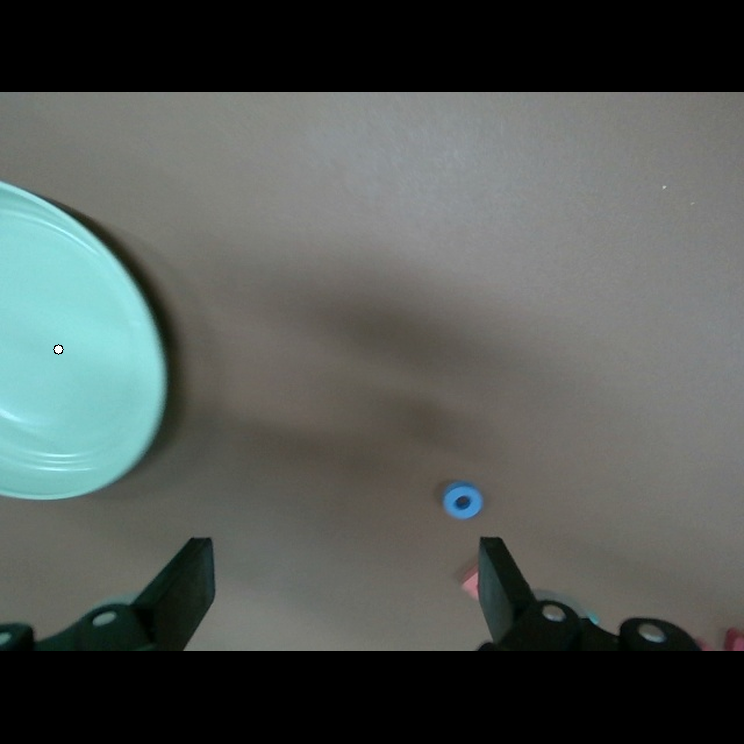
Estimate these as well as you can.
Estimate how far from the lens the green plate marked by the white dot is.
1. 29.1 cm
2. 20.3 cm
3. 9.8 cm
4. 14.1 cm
1
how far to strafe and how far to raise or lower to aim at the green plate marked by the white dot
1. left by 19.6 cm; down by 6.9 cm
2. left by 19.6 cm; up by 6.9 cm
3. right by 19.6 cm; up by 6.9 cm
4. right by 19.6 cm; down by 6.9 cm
2
